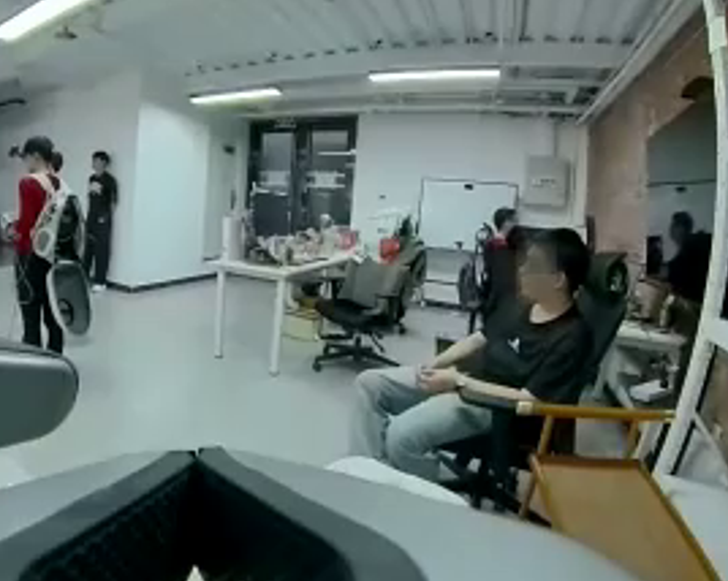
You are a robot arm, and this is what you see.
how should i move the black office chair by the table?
roll it slowly on its wheels and keep it clear of the table legs.
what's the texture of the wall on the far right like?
rough, reddish-brown brick
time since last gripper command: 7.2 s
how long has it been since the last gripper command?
it's been 7.2 s since the last gripper command.
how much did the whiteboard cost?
can't tell from a photo
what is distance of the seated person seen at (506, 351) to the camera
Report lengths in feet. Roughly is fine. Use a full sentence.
Relative to the camera, the seated person seen at (506, 351) sits at a depth of 6 ft.
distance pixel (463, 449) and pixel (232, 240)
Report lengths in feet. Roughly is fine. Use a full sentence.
The actual distance between pixel (463, 449) and pixel (232, 240) is close to 7 ft.
